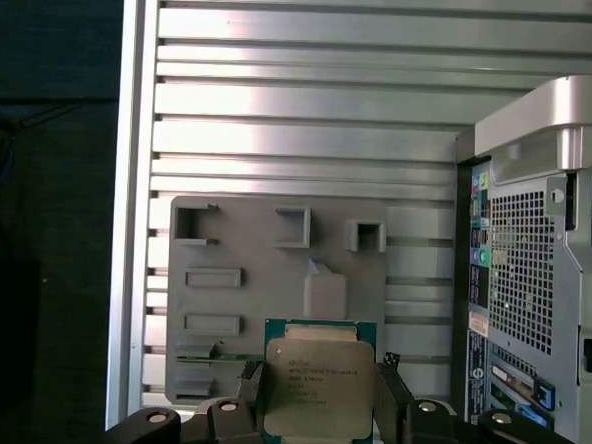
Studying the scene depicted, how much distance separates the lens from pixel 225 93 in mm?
408

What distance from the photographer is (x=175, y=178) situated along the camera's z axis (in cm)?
40.8

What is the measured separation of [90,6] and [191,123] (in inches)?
46.21

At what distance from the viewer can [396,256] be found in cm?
40.3

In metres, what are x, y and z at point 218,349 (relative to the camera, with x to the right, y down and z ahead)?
(-0.078, 0.128, 0.397)

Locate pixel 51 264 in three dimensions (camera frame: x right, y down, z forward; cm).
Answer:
(-77.3, 13.4, 124.1)

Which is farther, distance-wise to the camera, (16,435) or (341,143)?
(16,435)

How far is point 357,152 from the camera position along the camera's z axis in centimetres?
40.5

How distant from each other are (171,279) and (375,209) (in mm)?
216

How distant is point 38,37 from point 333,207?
4.446 feet

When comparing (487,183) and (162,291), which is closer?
(487,183)

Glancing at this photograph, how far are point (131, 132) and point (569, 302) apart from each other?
0.402 metres

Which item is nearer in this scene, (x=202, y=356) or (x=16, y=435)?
(x=202, y=356)

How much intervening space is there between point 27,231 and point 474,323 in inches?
52.99

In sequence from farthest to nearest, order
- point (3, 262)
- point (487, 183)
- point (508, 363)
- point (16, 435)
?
1. point (16, 435)
2. point (3, 262)
3. point (487, 183)
4. point (508, 363)

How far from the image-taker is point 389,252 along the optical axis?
40.3cm

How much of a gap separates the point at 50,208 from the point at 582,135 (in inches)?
54.68

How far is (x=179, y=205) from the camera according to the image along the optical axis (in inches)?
14.17

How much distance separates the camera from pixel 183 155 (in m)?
0.409

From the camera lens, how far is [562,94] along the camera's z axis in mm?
239

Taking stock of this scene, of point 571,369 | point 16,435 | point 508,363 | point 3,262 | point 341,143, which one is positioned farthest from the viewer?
point 16,435

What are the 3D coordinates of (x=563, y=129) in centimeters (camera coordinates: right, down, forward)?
(16.6, -5.8, 24.3)

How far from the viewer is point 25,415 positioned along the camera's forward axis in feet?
4.115
